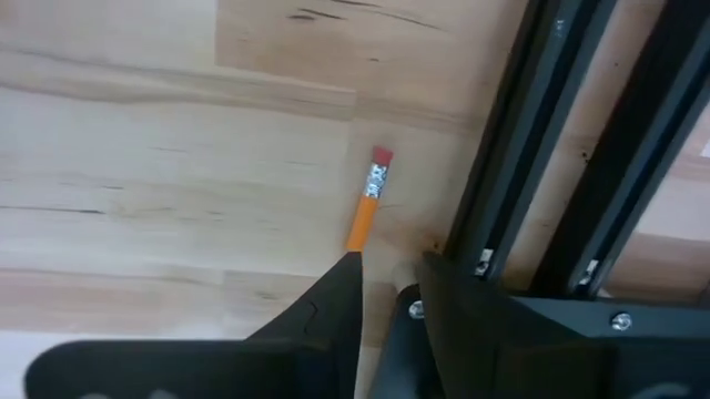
Operator: If this image were projected onto a see-through screen, is the black frame rail at pixel (661, 103) on the right or left for viewers on the projector's side?
Robot: right
Operator: If x increases rightward in the image, is the image x of the orange pencil at pixel (381, 153) minus the image x of the black frame rail at pixel (661, 103) negative or positive?
Robot: negative
